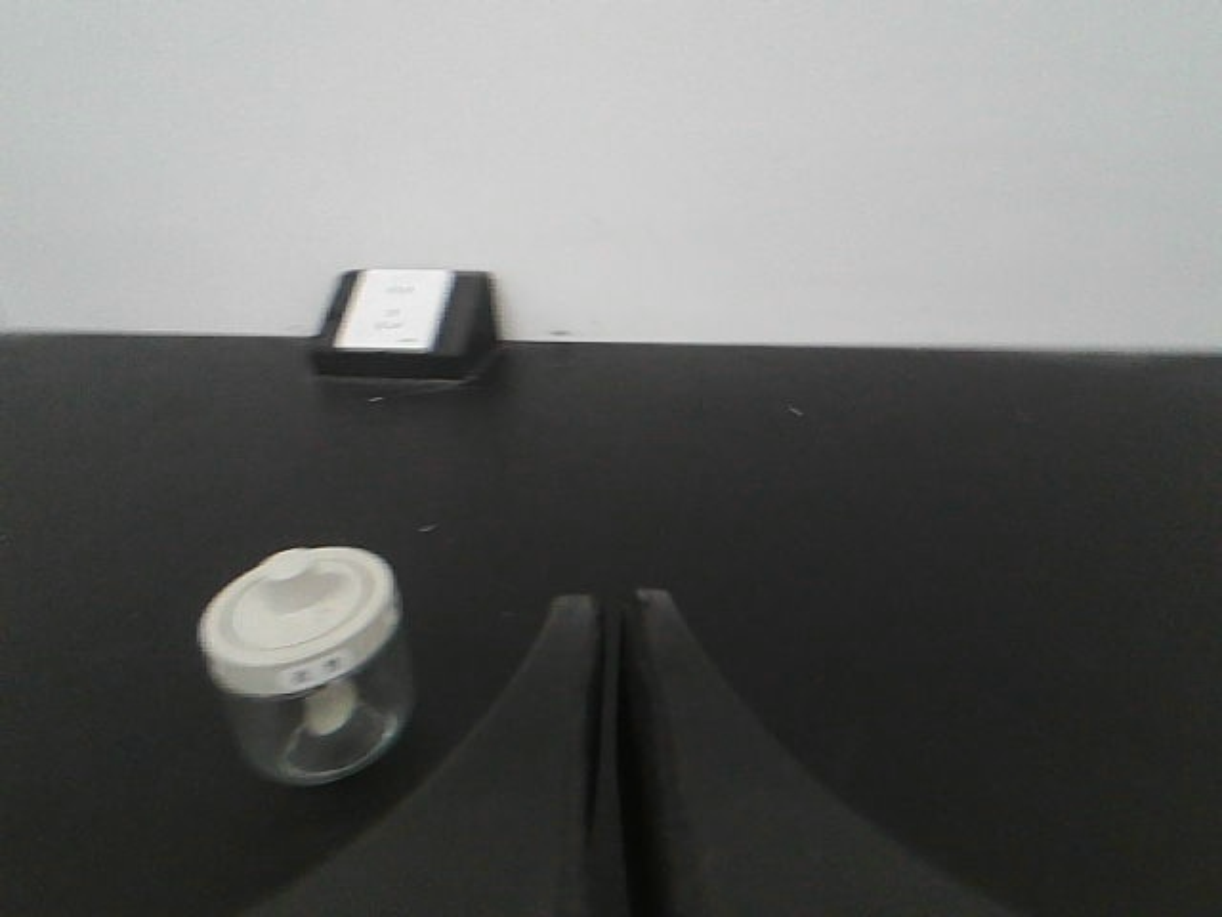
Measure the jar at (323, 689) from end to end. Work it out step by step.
Physical span ≈ 10.4 cm
Edge pixels: (278, 555), (351, 772)
Apparent span = sqrt((351 - 278)^2 + (772 - 555)^2) = 229 px
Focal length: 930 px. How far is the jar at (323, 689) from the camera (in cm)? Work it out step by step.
Depth = focal length * physical span / apparent span = 930 * 10.4 / 229 = 42.2 cm
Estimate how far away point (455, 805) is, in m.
0.07
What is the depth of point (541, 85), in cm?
75.9
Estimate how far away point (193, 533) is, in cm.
62.9
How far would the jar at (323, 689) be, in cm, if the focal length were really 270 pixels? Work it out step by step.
Depth = focal length * physical span / apparent span = 270 * 10.4 / 229 = 12.3 cm
